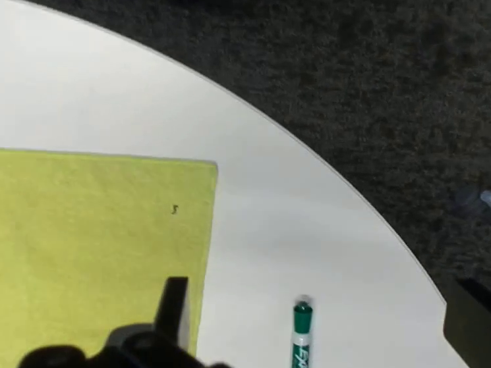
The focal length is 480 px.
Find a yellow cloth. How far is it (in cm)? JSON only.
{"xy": [25, 243], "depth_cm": 44.8}
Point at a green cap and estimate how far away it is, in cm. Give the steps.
Position in the image: (303, 309)
Endpoints: (302, 296), (302, 333)
Apparent size = 333 − 296 = 37 px
Actual size ≈ 3.8 cm
Distance from the camera = focal length × actual size ÷ apparent size = 480 × 3.8 ÷ 37 = 49.3 cm
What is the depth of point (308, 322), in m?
0.475
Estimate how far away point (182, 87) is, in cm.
40.9
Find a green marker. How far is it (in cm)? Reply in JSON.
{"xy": [300, 339], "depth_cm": 48.1}
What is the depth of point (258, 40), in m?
1.147
